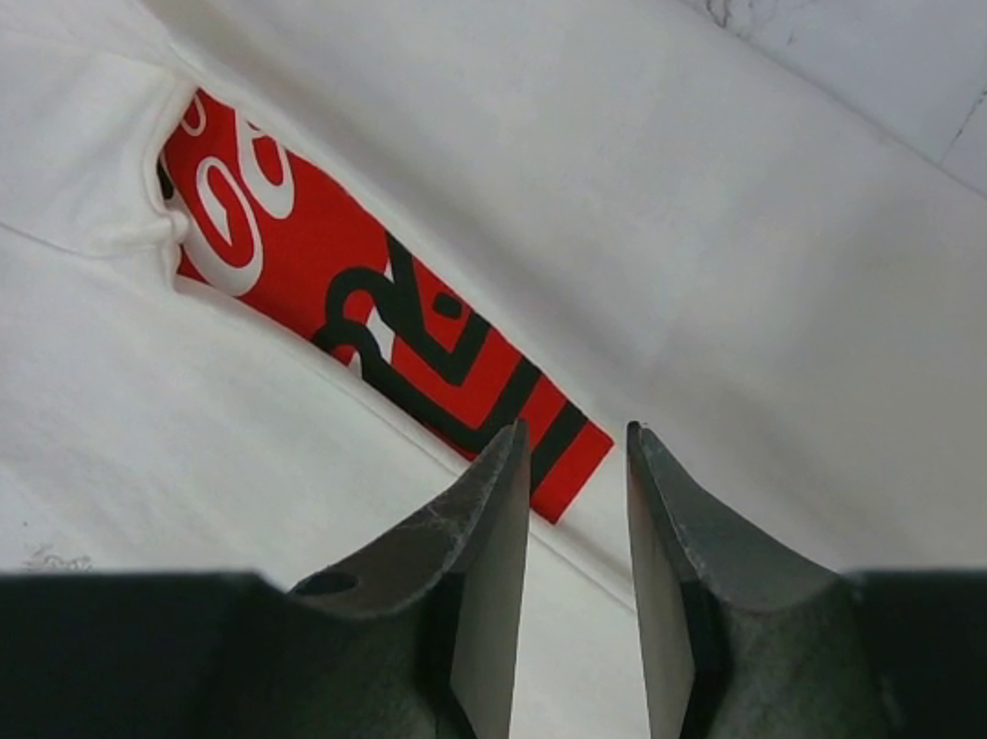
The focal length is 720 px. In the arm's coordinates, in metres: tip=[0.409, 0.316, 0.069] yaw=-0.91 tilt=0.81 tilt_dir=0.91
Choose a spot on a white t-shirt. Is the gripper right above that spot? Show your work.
White t-shirt: at (872, 361)
Spot straight below the gripper: (624, 404)
Offset right in the image ≈ 0.065 m
Offset up in the image ≈ 0.013 m
Image right, in the arm's axes = (cos(yaw), sin(yaw)) = (cos(-0.91), sin(-0.91)) = (0.614, -0.790)
Image up, in the arm's axes = (-sin(yaw), cos(yaw)) = (0.790, 0.614)
Move = offset right × image right + offset up × image up = 0.065 × (0.614, -0.790) + 0.013 × (0.790, 0.614) = (0.050, -0.043) m
Target = tip + move = (0.409, 0.316) + (0.050, -0.043) = (0.459, 0.273) m
Distance to move = √(0.050² + (-0.043)²) = 0.066 m
Lined up (within 0.02 m)? 0.066 ≥ 0.02, so no
